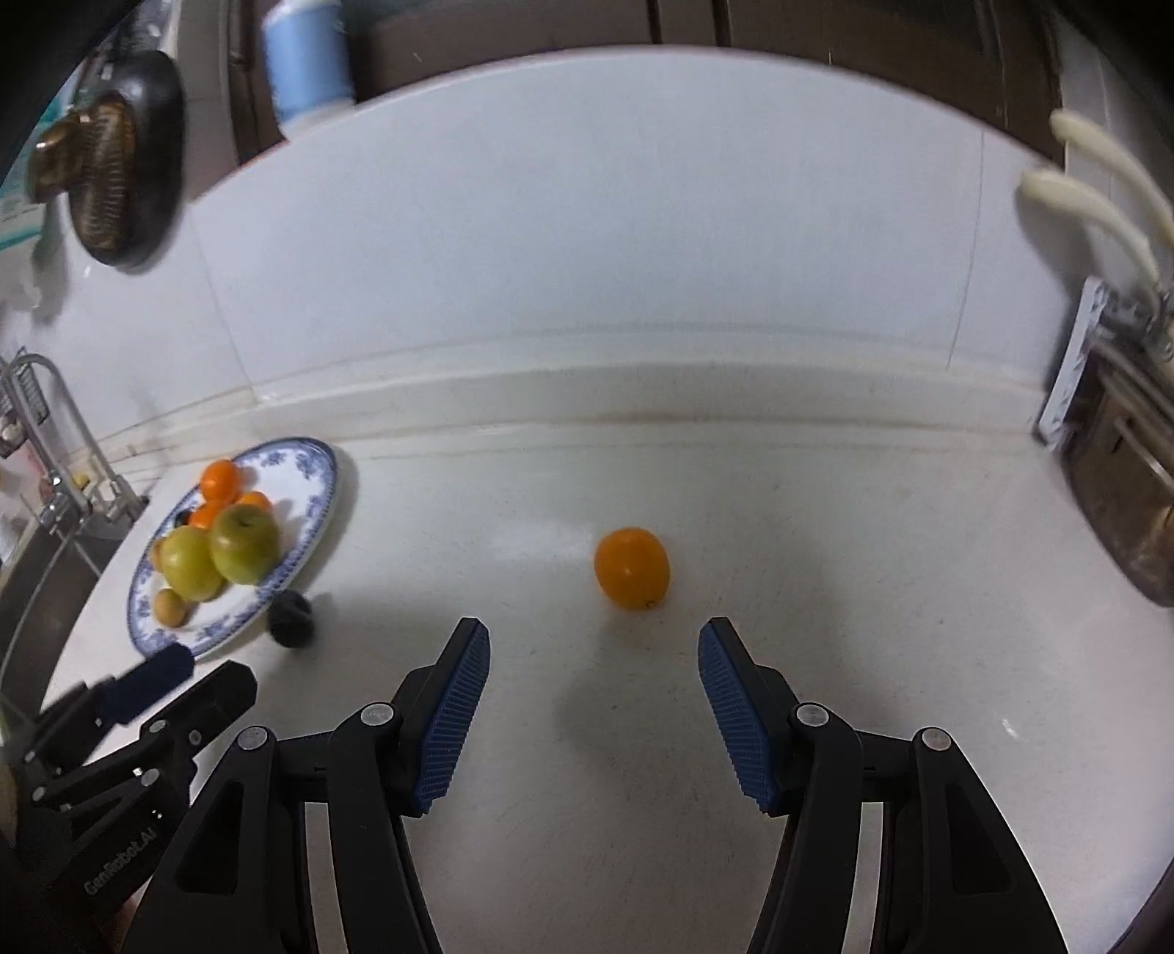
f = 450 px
Any idea how wide the loose orange is?
Answer:
About 3 centimetres across.
Straight-line distance, the plum at (293, 621) to the plate at (322, 483)?
Answer:
Around 12 centimetres.
I need to know which is nearer the camera, the loose orange or the plate.
Answer:
The loose orange is closer.
